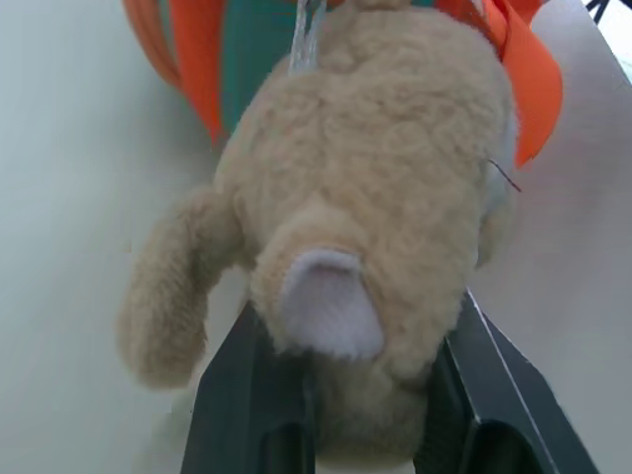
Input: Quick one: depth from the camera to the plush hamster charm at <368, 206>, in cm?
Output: 7.1
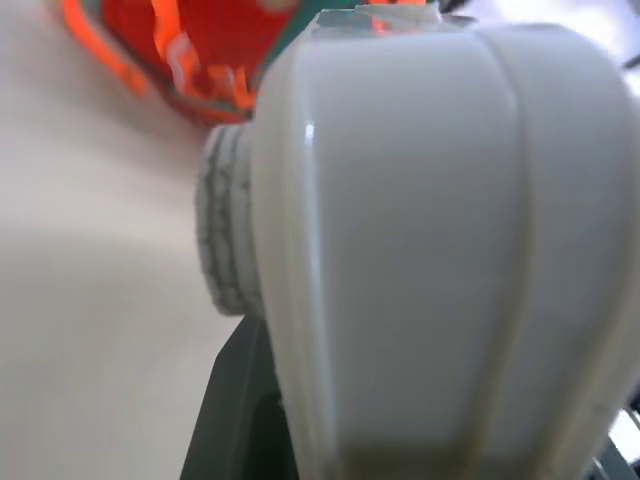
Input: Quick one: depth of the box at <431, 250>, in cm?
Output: 4.5
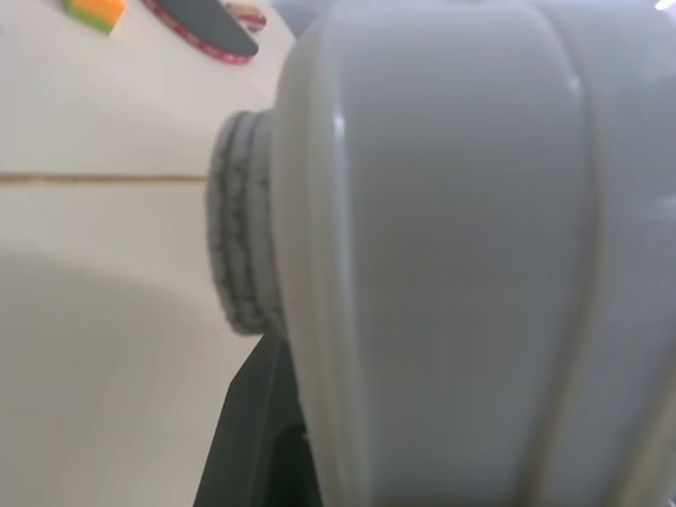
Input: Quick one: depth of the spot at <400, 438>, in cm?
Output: 5.0
